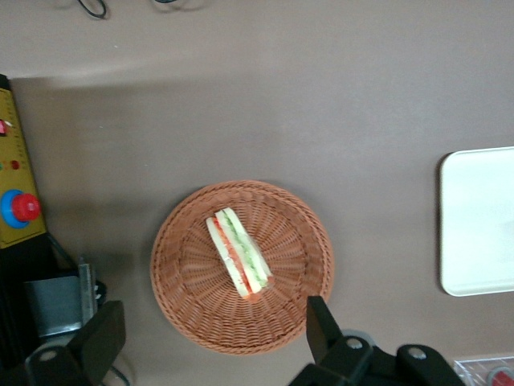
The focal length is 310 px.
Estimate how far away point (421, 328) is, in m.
0.582
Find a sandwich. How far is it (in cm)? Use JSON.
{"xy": [238, 252], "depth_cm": 45.5}
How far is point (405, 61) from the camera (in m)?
0.513
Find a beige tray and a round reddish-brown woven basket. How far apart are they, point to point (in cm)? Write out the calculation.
Beige tray: at (477, 222), depth: about 55.5 cm
Round reddish-brown woven basket: at (192, 321), depth: about 52.5 cm
Gap in the image plane: about 53.1 cm
Depth gap = 55.5 - 52.5 = 3.0 cm
Straight-line distance = sqrt(gap in the image plane^2 + depth gap^2) = sqrt(53.1^2 + 3.0^2) = 53.2 cm
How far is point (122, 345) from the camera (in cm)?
14.1
